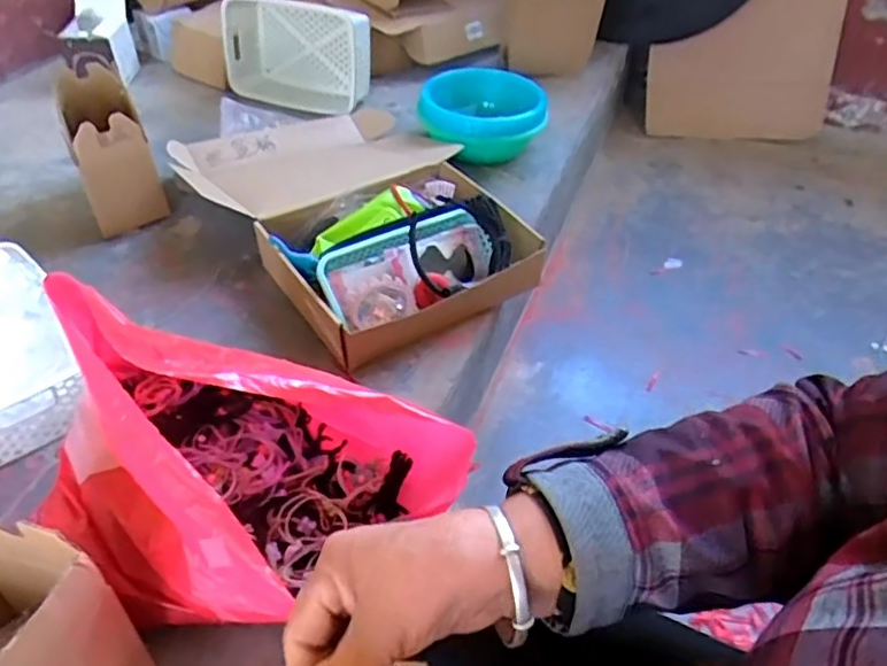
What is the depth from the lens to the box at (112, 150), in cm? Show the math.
Opposite edges: (67, 68), (130, 232)
Real size across the line of sight ~ 27.8 cm
Apparent size = sqrt((130 - 67)**2 + (232 - 68)**2) = 176 px
Focal length ~ 680 px
Distance from the camera = focal length * real size / apparent size = 680 * 27.8 / 176 = 107.4 cm
